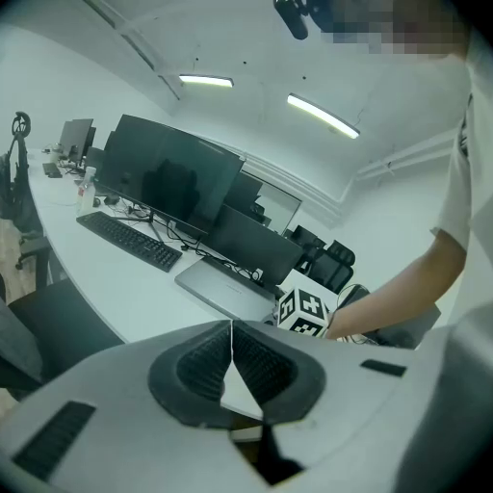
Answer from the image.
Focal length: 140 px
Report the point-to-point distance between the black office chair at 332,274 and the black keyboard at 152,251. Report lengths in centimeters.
I'd say 165.2cm.
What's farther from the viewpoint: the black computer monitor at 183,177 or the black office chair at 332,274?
The black office chair is further away.
